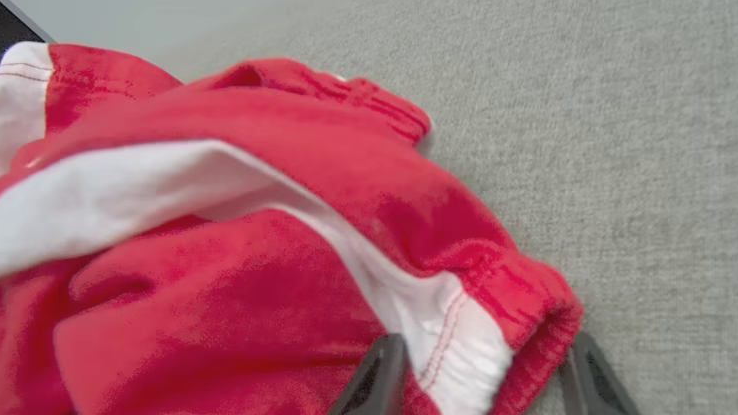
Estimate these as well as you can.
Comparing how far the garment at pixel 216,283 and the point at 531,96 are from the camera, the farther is the point at 531,96.
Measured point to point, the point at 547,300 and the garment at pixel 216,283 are 0.060 m apart.
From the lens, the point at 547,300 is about 0.085 m away.
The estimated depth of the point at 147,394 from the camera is 0.097 m.
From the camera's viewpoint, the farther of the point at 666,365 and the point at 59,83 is the point at 59,83.
